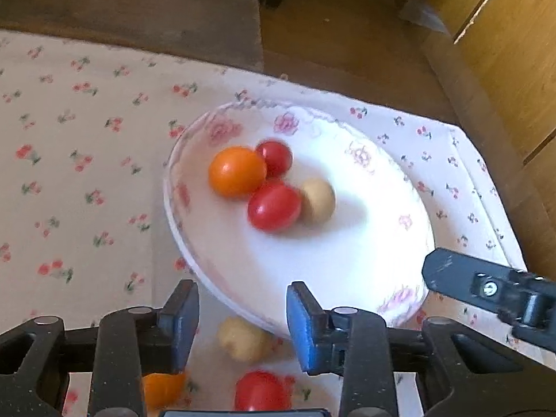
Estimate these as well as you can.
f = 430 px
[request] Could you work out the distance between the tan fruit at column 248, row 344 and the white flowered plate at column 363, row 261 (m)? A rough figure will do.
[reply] 0.11
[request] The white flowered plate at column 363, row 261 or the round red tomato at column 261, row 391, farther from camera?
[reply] white flowered plate
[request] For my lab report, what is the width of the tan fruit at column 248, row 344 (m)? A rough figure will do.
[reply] 0.03
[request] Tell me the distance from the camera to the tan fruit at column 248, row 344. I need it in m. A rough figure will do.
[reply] 0.21
